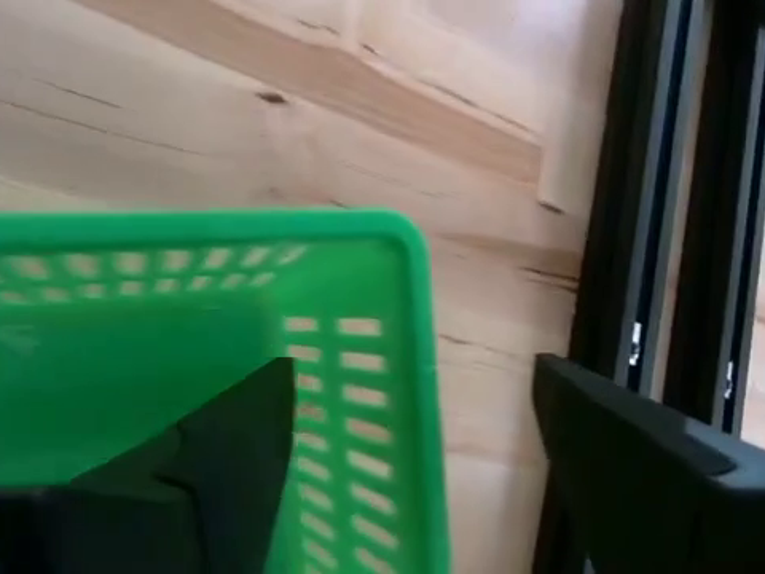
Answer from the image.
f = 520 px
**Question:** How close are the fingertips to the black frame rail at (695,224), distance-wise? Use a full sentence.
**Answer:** The gap between the jaw tips and the black frame rail at (695,224) is about 7 in.

